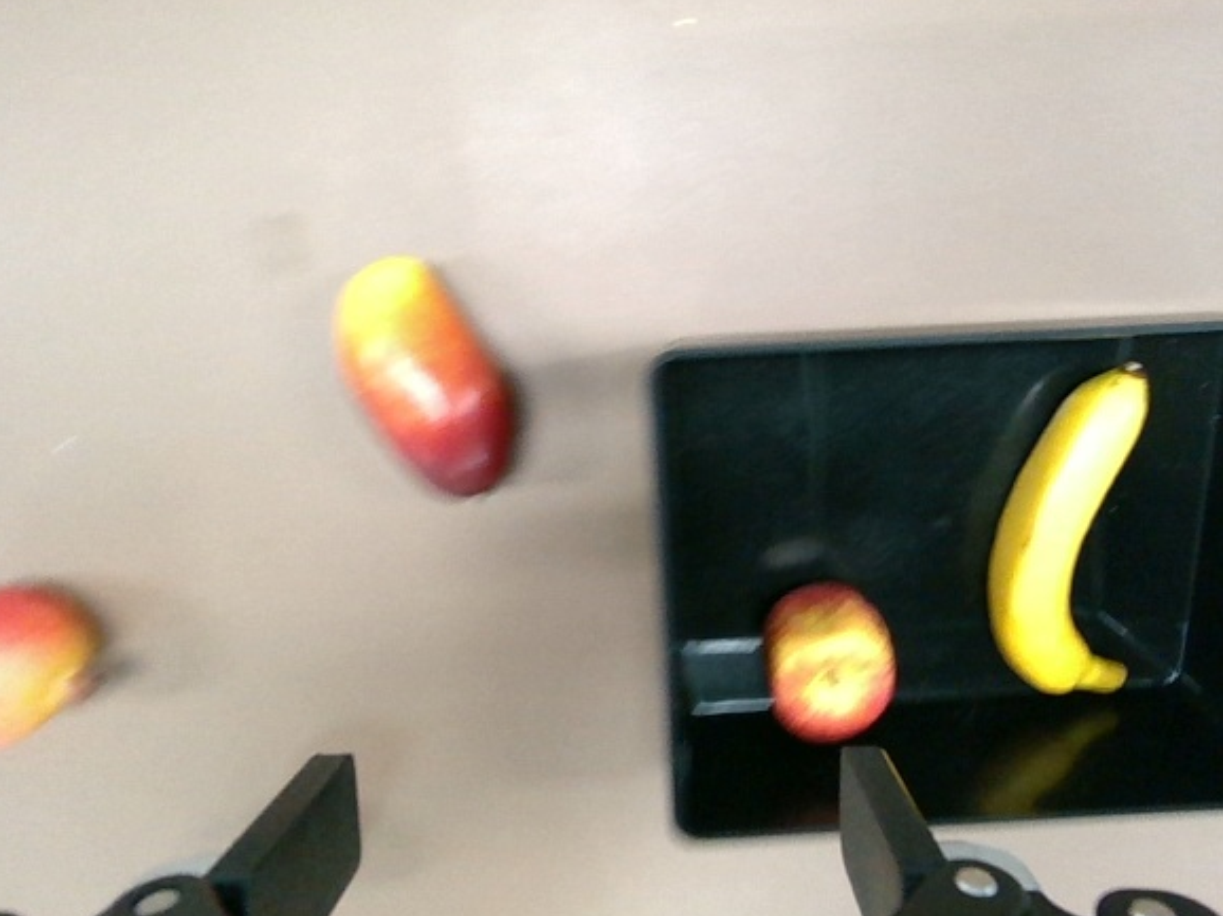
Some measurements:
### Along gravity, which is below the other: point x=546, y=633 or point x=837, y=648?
Point x=546, y=633

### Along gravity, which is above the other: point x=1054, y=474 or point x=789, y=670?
Point x=789, y=670

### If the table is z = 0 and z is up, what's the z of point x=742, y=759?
3.8 centimetres

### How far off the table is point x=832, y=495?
0.0 centimetres

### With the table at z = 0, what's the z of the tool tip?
28.8 centimetres

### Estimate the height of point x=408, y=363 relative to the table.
5.2 centimetres

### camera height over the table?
43.0 centimetres

